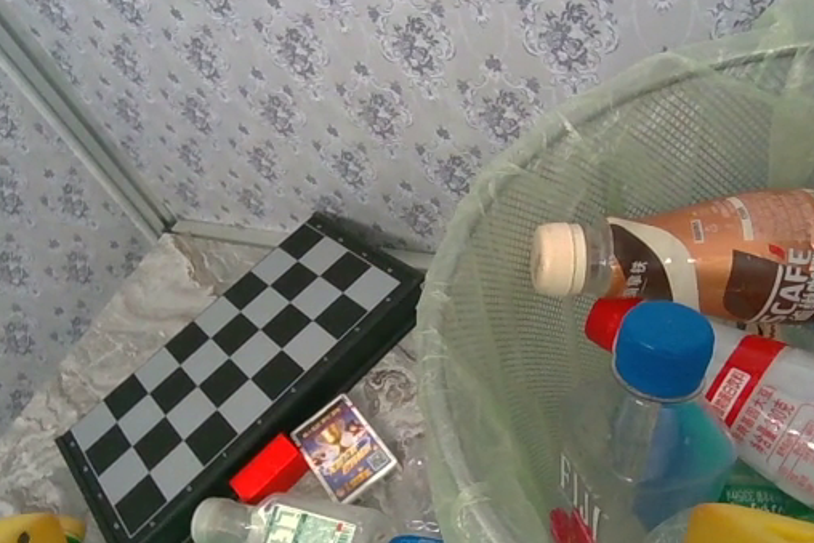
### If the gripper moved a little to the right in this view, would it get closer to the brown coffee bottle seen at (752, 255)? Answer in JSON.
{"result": "yes"}

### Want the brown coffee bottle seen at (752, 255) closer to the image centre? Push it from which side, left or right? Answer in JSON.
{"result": "right"}

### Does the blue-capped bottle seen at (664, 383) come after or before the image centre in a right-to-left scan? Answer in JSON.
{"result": "before"}

